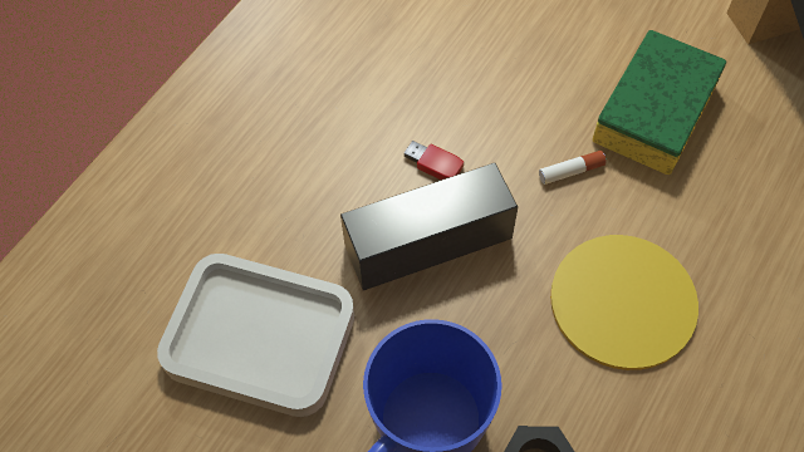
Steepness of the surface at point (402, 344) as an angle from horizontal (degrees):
85
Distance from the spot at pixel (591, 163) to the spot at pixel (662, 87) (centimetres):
7.1
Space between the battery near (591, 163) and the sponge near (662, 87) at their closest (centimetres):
0.7
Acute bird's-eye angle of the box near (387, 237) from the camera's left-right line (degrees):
21
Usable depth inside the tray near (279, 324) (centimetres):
0.8
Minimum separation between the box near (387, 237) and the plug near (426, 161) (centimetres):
1.8
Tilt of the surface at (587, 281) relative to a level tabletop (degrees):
0
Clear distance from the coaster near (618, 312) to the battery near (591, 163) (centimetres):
4.7
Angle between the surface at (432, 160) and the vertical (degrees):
90
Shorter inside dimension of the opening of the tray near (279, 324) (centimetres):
6.8
